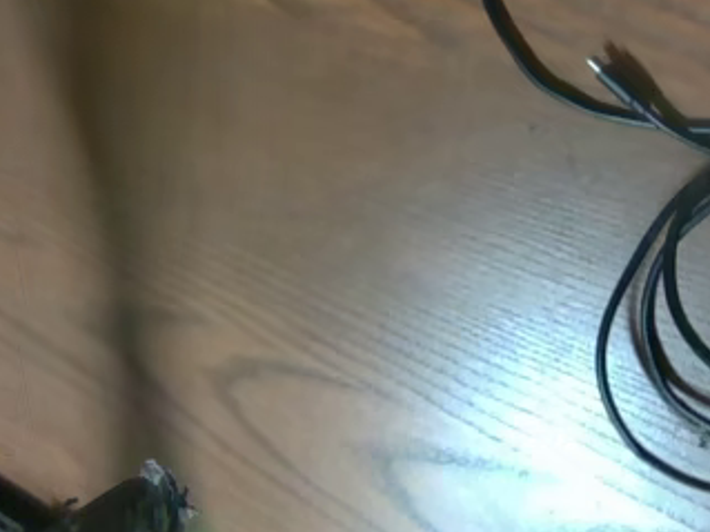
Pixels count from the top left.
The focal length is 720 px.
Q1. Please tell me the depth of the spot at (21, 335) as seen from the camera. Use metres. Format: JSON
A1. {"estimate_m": 0.529}

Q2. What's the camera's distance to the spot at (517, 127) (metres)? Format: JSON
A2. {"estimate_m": 0.319}

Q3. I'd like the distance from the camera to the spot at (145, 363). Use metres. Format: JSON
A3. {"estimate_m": 0.472}

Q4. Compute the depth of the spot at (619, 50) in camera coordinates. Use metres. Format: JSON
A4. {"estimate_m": 0.290}

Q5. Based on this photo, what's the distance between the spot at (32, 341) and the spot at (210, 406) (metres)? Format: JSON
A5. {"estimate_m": 0.158}

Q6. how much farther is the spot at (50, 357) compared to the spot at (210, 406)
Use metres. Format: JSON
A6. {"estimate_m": 0.068}

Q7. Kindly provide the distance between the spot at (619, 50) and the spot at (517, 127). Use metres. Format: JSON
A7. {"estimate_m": 0.055}

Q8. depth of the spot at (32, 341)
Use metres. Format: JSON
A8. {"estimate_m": 0.525}

